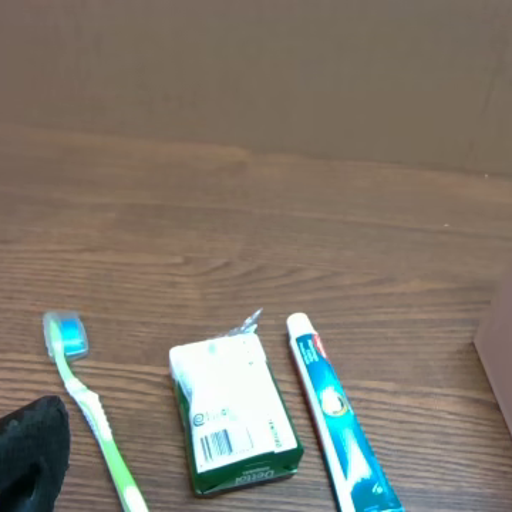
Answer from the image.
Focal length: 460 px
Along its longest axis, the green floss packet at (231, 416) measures 0.087 metres.
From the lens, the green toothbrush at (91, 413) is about 0.261 metres away.
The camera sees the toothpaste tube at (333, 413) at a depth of 0.266 metres.
